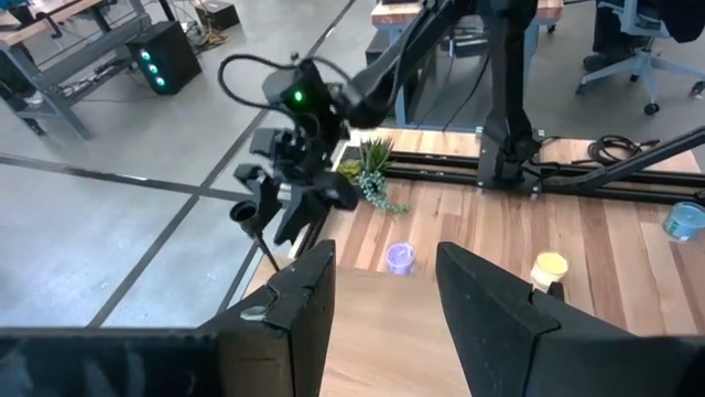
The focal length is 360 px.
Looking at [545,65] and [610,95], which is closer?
[610,95]

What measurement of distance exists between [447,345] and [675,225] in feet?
1.651

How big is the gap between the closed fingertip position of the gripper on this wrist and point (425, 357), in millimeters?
345

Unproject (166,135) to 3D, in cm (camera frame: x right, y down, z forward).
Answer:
(-154.4, -54.4, 291.6)

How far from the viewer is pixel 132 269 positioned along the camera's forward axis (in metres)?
1.944

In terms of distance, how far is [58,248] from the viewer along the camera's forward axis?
2149 millimetres

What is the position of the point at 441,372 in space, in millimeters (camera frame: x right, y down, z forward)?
(96, 189, 393)

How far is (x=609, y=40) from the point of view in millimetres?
2285

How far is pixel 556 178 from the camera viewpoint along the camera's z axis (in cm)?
72.9

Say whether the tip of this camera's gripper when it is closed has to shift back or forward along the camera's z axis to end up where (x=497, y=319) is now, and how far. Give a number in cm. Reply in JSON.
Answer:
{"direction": "back", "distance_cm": 4.0}

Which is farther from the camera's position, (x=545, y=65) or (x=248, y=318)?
(x=545, y=65)

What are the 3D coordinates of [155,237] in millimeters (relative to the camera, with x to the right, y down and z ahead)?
(-1175, 215, 2097)

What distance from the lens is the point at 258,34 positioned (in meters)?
4.005

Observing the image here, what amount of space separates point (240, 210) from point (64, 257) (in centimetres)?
235.2

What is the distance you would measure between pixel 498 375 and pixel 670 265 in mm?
717

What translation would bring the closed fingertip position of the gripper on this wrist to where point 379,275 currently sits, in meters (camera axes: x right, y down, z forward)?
(0.024, 0.083, 0.383)

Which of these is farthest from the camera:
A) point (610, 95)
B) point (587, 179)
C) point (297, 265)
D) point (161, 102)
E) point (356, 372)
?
point (161, 102)

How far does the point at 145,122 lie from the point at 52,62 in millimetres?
895

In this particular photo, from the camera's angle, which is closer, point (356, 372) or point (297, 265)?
point (297, 265)

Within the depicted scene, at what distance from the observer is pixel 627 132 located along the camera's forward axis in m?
2.028

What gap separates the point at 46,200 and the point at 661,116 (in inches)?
160.06

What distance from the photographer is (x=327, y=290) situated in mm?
88

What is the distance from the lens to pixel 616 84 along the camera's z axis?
236.3 cm

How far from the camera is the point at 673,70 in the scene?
2211 mm

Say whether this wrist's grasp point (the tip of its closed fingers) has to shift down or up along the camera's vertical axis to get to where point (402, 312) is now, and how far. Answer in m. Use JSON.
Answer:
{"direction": "down", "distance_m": 0.121}

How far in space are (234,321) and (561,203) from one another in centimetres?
77.8

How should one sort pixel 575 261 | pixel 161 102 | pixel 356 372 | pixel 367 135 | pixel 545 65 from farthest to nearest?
pixel 161 102
pixel 545 65
pixel 367 135
pixel 575 261
pixel 356 372
